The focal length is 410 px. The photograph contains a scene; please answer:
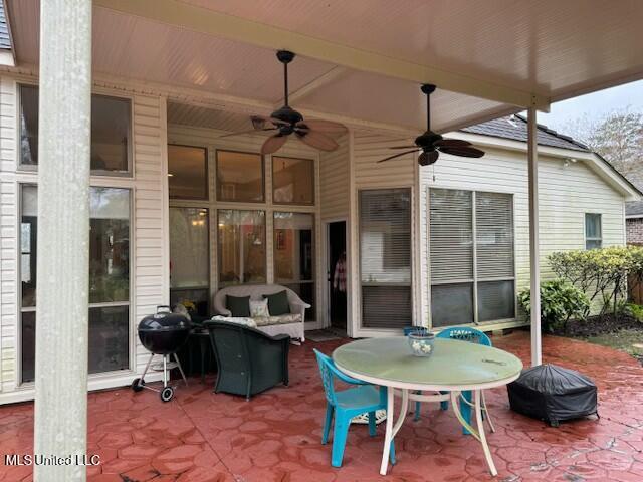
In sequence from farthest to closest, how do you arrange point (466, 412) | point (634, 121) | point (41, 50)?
point (634, 121), point (466, 412), point (41, 50)

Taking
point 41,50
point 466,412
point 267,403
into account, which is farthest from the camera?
point 267,403

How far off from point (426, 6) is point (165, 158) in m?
3.29

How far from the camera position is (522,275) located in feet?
26.1

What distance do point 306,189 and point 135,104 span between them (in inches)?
144

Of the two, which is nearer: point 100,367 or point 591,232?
point 100,367

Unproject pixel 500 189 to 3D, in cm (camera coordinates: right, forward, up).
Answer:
(338, 773, 98)

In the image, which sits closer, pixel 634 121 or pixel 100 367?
pixel 100 367

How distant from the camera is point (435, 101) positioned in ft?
17.8

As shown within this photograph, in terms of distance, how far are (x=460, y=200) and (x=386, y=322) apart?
2569mm

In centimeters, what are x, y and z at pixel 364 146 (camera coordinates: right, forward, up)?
(72, 689, 159)

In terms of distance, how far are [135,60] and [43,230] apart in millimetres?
3685

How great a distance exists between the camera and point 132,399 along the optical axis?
14.0 feet

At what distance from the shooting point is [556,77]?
14.7 ft

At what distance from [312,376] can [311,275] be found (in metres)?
2.91

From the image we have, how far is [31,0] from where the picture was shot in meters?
3.09

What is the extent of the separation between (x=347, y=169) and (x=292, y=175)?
1222mm

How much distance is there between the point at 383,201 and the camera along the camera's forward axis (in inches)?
272

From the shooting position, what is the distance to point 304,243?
25.5 ft

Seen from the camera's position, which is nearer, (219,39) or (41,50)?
(41,50)

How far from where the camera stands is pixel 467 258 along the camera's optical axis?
7324 millimetres

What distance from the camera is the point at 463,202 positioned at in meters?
7.36

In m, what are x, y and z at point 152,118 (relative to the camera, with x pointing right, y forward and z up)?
(-1.99, 4.83, 1.44)
